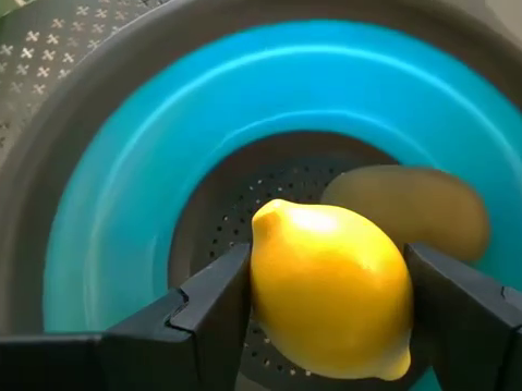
Question: With respect to the gripper's fingertips, which is closer: the blue bowl at (108, 195) or the brownish fruit at (423, 206)?
(A) the blue bowl (B) the brownish fruit
Answer: (B) the brownish fruit

Question: in this photo, which way does the blue bowl at (108, 195) have to slide to end up at the lemon at (332, 288): right or left?
(A) right (B) left
Answer: (A) right

Question: Which vertical direction in the image is the blue bowl at (108, 195) from the lemon at (332, 288)? Select up or down.
(A) down (B) up
Answer: (B) up

Question: The lemon at (332, 288) stays put; to reach it, must the brownish fruit at (423, 206) move farther from the camera or closer to it?
(A) closer (B) farther
Answer: (A) closer

